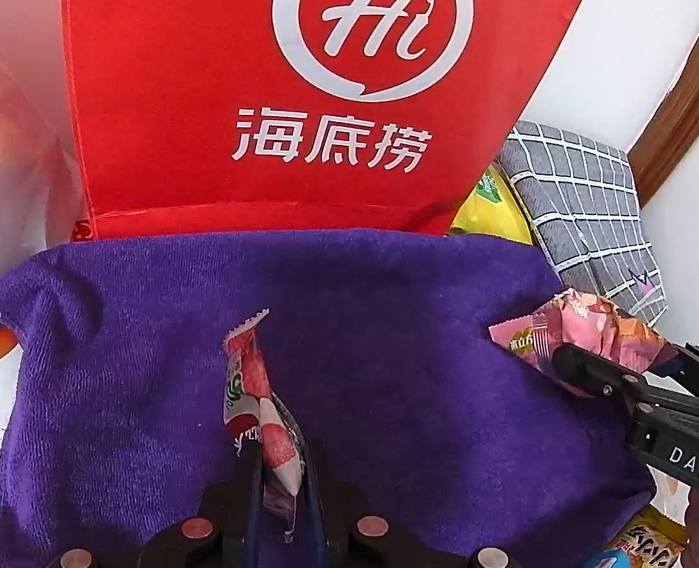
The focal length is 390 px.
<question>Would the spot at (122, 69) be more than 9.9 inches from the camera in this shot? Write 1 for yes and 0 for no.</question>
<answer>0</answer>
<question>The spot at (85, 460) is how far from the camera (inches)?</question>
<answer>4.2 inches</answer>
<question>Pick the nearer of the spot at (556, 288) and the spot at (541, 319).</question>
<answer>the spot at (541, 319)</answer>
<question>Range to the spot at (117, 517) (inches)?</question>
<answer>4.1 inches</answer>
